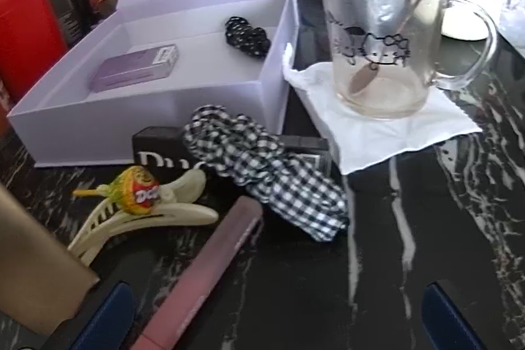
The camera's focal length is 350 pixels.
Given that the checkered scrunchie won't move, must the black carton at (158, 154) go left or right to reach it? Right
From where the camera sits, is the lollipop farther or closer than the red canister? Closer
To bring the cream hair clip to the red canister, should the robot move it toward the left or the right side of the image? Left
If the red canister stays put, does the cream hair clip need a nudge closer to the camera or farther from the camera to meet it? Farther
